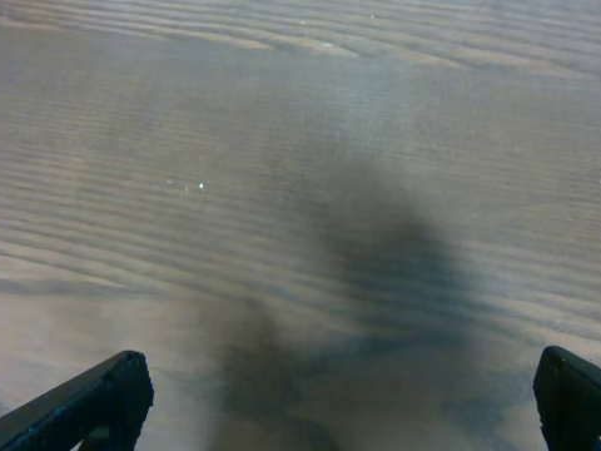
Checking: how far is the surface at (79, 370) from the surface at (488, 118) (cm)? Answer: 25.8 centimetres.
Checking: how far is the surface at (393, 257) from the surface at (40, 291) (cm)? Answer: 17.7 centimetres.
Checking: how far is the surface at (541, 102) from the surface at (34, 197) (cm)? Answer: 30.8 centimetres.
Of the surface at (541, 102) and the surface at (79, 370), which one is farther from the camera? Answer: The surface at (541, 102).
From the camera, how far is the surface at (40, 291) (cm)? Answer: 21.0 centimetres.
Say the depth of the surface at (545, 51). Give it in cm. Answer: 26.7 centimetres.
